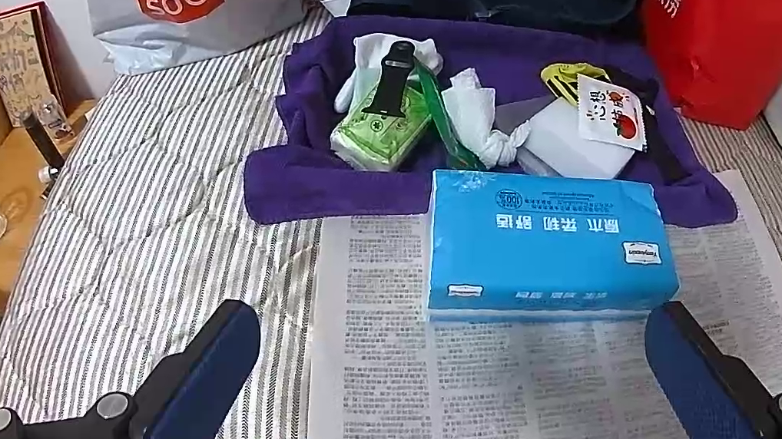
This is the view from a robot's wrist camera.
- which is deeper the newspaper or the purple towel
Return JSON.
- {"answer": "purple towel"}
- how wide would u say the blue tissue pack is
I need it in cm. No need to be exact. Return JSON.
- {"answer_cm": 9}
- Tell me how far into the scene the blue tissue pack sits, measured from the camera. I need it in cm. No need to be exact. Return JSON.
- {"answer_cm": 27}
